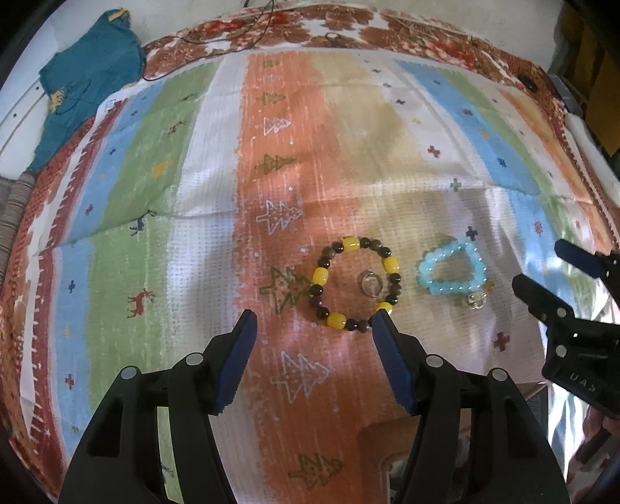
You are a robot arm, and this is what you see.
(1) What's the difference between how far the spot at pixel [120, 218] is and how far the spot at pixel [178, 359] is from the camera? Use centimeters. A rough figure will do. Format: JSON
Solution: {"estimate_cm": 5}
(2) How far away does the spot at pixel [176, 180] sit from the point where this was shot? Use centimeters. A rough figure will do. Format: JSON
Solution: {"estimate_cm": 22}
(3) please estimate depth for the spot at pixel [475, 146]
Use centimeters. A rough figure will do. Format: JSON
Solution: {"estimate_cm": 26}
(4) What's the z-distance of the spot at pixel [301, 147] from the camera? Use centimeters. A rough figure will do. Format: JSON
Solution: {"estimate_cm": 24}
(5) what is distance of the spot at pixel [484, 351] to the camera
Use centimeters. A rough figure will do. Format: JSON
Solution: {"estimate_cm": 16}
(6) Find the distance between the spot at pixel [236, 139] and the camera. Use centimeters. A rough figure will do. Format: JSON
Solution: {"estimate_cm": 24}
